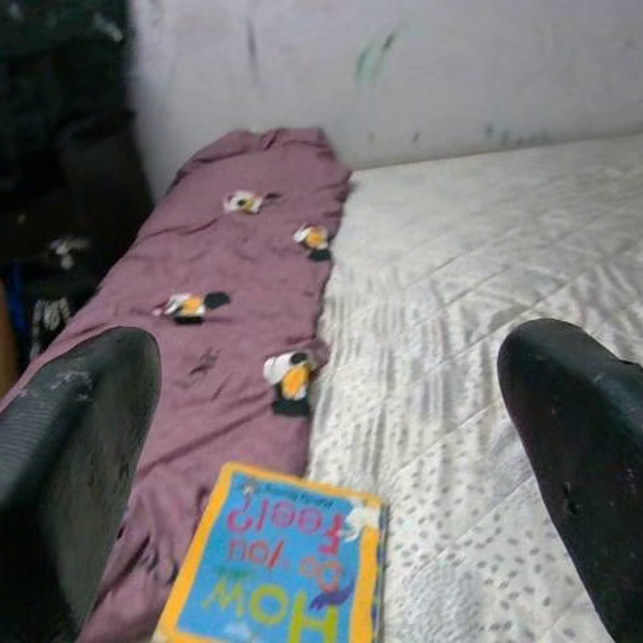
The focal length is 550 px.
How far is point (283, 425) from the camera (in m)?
0.62
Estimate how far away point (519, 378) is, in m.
0.10
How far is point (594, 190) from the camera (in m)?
1.06
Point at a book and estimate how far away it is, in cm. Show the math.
Pixel: (275, 556)
Endpoints: (188, 553), (382, 560)
Apparent size = √((382 − 188)² + (560 − 553)²) = 194 px
True size ≈ 16.6 cm
Depth = focal length × true size / apparent size = 550 × 16.6 / 194 = 47.1 cm
